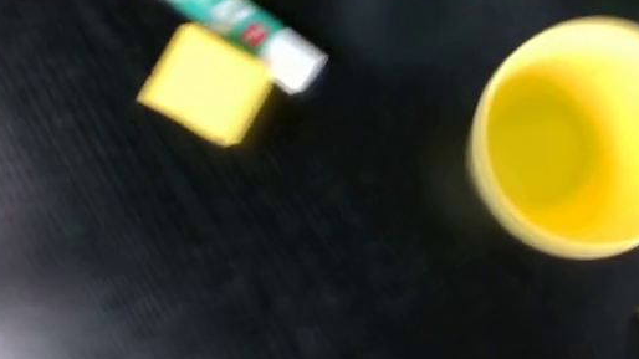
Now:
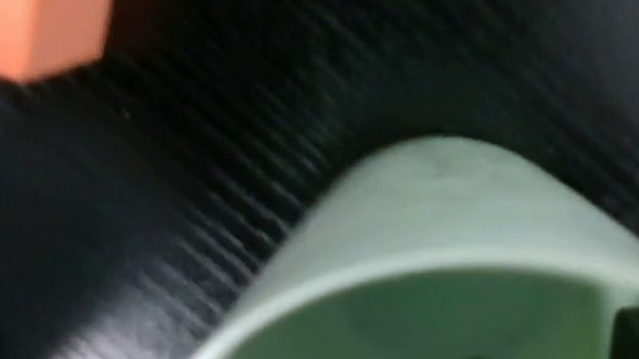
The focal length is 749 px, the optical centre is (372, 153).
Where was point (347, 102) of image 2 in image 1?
out of view
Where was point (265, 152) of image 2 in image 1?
out of view
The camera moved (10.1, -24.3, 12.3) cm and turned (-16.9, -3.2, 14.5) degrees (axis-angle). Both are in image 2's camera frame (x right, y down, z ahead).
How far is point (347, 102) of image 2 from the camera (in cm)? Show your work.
In image 1: out of view, so can't triangulate
Depth ≈ 17.6 cm
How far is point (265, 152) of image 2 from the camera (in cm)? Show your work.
In image 1: out of view, so can't triangulate
Depth ≈ 17.9 cm
